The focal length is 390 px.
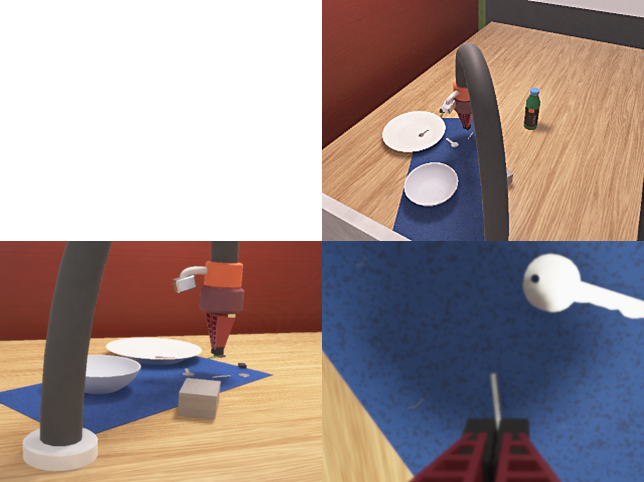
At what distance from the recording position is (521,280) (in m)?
0.165

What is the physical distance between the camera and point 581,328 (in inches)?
6.61

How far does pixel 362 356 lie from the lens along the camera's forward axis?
0.184m

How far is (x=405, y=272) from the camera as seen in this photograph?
170mm

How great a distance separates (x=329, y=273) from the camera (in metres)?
0.174

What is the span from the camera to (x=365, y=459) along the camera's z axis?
8.00 inches
